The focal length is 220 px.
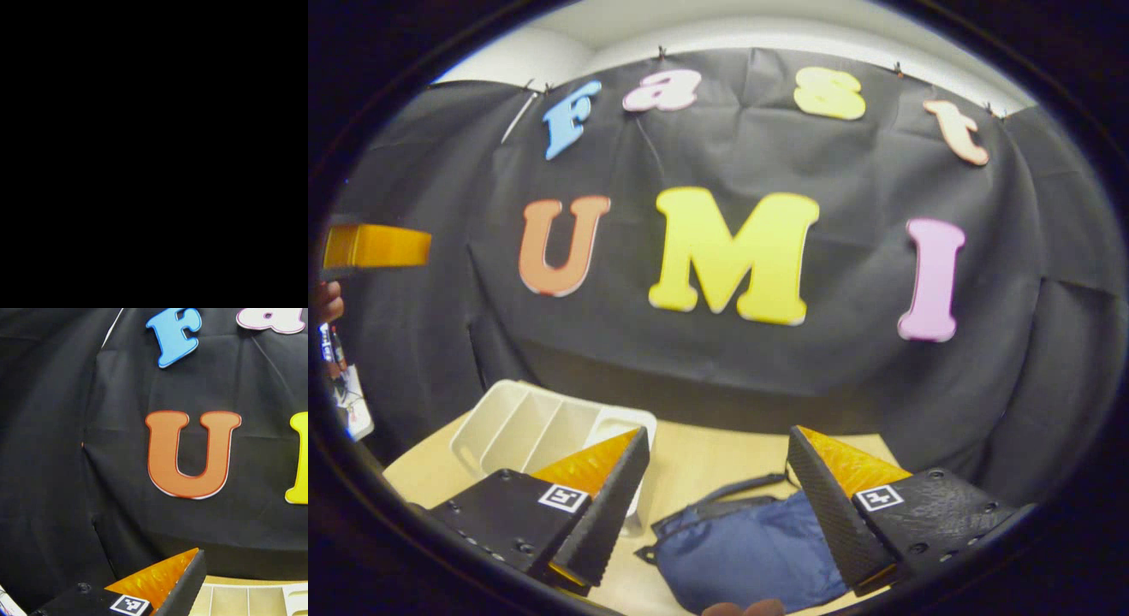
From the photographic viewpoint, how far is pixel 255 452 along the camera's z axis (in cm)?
50.3

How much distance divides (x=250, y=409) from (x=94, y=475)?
55.6cm

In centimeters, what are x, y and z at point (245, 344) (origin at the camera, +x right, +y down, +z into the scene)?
(21.5, -38.3, 49.0)

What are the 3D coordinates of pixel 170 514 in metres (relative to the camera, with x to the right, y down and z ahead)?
(0.044, 0.179, 0.653)

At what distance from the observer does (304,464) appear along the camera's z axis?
433mm

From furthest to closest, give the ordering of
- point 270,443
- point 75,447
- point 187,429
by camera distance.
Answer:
point 75,447 → point 187,429 → point 270,443

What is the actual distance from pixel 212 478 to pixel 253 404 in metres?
0.250

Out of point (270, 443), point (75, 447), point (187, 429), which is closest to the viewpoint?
point (270, 443)

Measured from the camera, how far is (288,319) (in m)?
0.410

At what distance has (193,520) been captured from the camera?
615 mm

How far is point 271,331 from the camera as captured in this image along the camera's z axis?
17.47 inches

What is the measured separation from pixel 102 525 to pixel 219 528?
1.441 feet

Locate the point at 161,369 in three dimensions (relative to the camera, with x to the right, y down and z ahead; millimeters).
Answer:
(-4, -322, 633)

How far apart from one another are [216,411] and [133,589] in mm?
535

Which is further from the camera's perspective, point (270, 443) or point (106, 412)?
point (106, 412)

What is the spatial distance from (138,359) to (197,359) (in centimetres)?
22.2

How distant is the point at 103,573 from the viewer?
2.550 ft

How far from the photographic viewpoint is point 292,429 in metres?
0.446

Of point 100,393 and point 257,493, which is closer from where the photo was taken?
point 257,493

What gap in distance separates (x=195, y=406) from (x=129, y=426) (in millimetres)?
226

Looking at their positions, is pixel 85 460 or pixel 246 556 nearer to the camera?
pixel 246 556

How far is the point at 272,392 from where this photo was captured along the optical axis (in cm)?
46.4

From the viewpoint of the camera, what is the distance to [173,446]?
62.2cm
